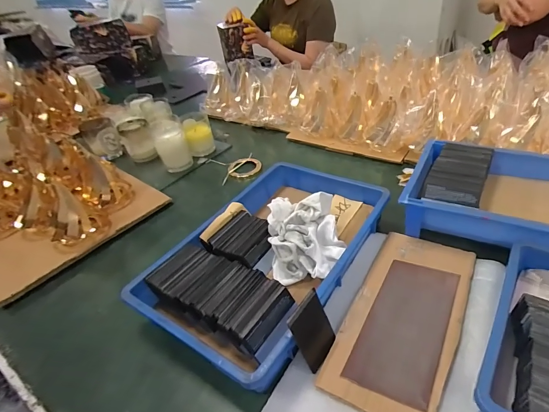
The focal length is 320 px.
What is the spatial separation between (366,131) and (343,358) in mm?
527

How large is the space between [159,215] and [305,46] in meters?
1.040

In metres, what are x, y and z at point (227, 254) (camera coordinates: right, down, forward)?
(-0.067, 0.073, 0.504)

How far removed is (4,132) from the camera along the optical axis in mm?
745

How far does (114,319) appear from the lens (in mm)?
501

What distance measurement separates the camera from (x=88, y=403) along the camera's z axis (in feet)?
1.369

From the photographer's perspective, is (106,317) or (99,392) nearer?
(99,392)

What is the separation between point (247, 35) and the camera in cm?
125.8

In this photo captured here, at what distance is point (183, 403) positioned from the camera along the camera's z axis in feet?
1.301

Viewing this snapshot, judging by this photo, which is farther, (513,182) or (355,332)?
(513,182)

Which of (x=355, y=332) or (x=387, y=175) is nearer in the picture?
(x=355, y=332)

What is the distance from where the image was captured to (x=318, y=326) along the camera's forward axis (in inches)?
15.53

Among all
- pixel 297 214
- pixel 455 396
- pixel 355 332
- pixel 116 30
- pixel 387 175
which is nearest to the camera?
pixel 455 396

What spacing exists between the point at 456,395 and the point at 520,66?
78.5 cm

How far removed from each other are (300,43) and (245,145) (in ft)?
2.443

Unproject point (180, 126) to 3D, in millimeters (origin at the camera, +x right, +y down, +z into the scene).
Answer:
(-218, -190, 806)

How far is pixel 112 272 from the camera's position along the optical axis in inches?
22.54

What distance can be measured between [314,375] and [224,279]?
0.171 m

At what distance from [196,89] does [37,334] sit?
3.240ft

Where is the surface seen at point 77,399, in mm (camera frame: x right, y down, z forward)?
(-234, 234, 426)

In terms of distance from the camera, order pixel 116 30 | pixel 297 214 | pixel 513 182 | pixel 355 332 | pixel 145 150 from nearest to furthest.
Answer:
pixel 355 332 → pixel 297 214 → pixel 513 182 → pixel 145 150 → pixel 116 30

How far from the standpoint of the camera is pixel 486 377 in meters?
0.294

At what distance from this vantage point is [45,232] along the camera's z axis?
62.6 centimetres
